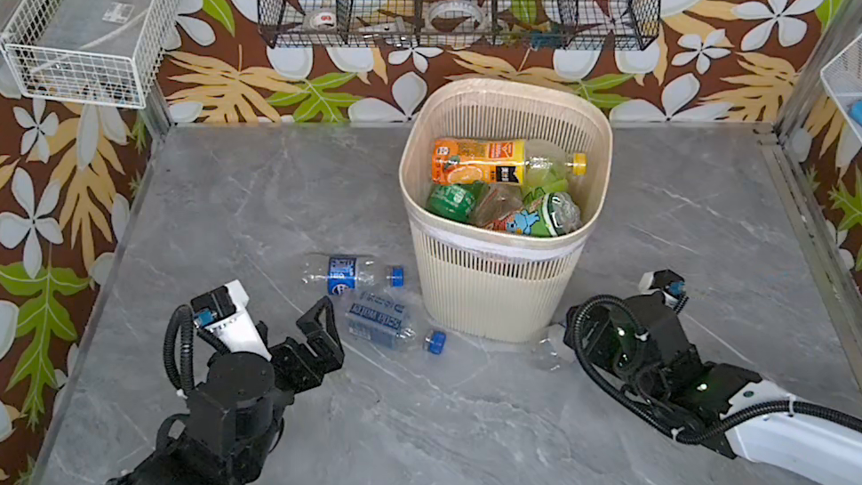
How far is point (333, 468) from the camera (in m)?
0.848
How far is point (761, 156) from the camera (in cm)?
120.5
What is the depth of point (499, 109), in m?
0.896
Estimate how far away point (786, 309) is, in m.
0.995
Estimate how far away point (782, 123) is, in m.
1.235
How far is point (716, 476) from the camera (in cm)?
84.2
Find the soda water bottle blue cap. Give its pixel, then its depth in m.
(379, 319), 0.920 m
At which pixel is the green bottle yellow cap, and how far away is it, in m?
(454, 200), 0.892 m
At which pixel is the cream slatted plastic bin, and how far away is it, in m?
(491, 299), 0.937 m
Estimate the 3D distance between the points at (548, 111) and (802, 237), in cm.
54.7
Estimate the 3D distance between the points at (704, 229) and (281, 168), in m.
0.738
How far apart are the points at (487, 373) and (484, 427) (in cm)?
7.9
